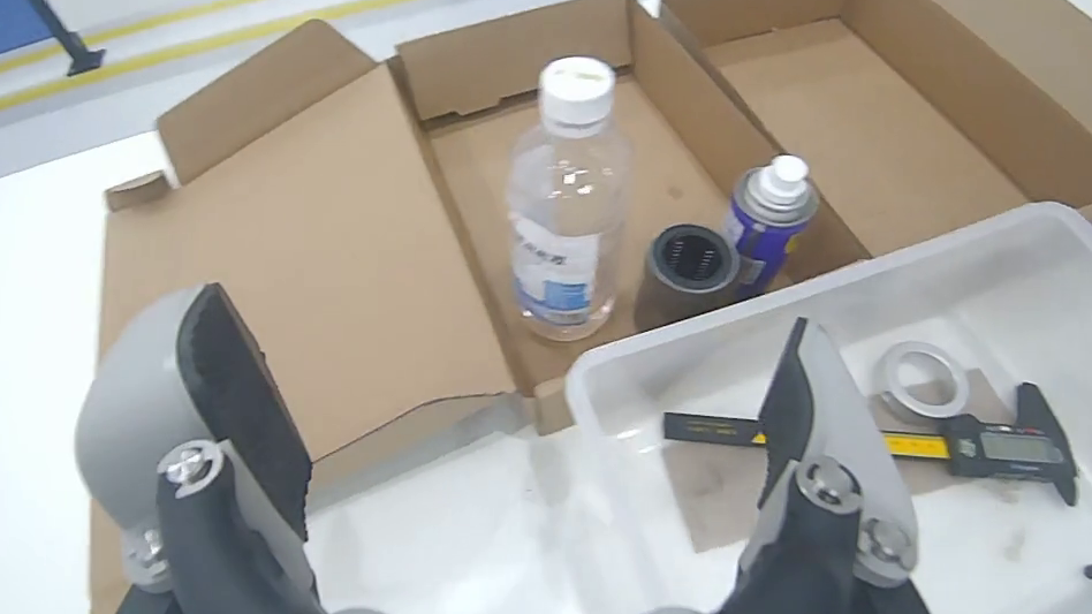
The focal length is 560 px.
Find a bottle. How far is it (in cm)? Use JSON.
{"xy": [568, 168], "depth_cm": 25.7}
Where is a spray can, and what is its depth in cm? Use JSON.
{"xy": [773, 203], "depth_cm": 29.3}
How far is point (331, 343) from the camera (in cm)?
33.2
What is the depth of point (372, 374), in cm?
31.3
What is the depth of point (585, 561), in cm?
29.8
